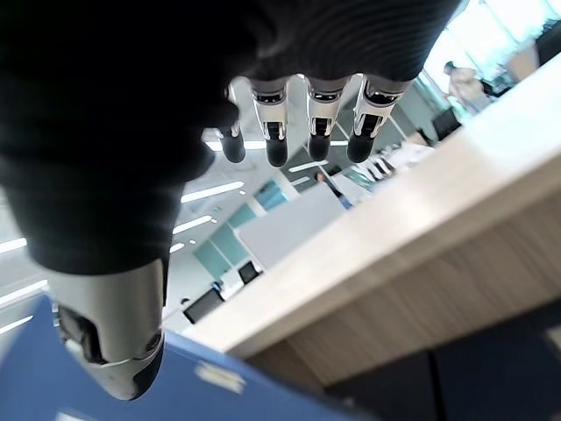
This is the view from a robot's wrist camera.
What distance separates the point at (145, 321) from the camera? Answer: The point at (145, 321) appears at a camera distance of 0.104m.
The point at (88, 379) vs the point at (302, 67): how much deeper into the scene is the first? Answer: The depth of the point at (88, 379) exceeds that of the point at (302, 67) by 0.112m.
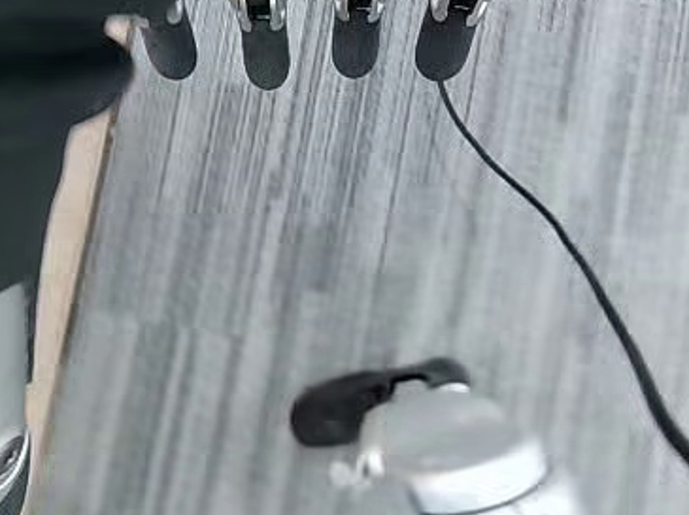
What distance separates the point at (63, 498) from the camera? Answer: The point at (63, 498) appears at a camera distance of 0.651m.
